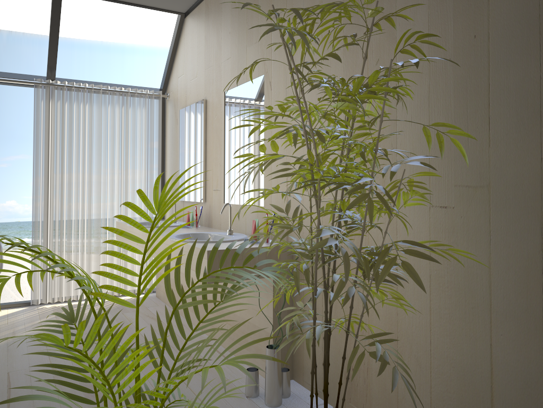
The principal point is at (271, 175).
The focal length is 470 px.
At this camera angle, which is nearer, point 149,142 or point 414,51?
point 414,51

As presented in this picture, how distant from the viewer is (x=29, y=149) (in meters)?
13.5

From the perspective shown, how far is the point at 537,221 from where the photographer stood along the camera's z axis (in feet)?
4.82

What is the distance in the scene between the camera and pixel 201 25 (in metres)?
4.10

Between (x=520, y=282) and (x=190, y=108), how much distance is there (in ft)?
10.8

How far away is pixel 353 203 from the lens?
1.20 metres

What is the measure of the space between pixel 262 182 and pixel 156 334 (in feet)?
4.84

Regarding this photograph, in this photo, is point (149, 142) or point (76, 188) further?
point (149, 142)

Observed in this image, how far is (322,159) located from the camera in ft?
4.81

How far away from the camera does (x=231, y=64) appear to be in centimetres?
353

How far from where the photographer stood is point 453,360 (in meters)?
1.74

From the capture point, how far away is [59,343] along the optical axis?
36.8 inches

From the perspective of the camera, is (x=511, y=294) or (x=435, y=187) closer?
(x=511, y=294)

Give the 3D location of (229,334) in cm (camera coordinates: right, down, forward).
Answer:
(-10, 37, 109)

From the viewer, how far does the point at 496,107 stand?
160cm

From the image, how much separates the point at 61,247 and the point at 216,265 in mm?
2544

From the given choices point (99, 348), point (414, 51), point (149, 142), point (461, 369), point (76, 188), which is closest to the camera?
point (99, 348)

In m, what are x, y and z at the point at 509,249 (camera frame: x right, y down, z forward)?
(0.79, 0.24, 1.55)

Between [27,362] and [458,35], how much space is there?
306 cm

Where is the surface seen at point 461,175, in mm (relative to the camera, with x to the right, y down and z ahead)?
(695, -1, 1720)

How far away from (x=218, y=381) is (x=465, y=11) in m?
2.26

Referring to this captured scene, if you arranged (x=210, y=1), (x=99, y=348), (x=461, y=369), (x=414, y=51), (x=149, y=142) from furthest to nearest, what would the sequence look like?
(x=149, y=142)
(x=210, y=1)
(x=414, y=51)
(x=461, y=369)
(x=99, y=348)

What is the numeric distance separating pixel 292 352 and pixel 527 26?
2042 millimetres
